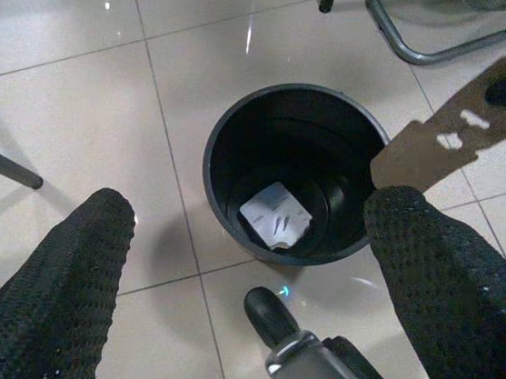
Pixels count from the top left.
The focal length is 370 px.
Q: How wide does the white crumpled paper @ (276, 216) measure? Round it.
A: ~11 centimetres
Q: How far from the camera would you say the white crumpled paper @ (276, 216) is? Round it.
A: ~68 centimetres
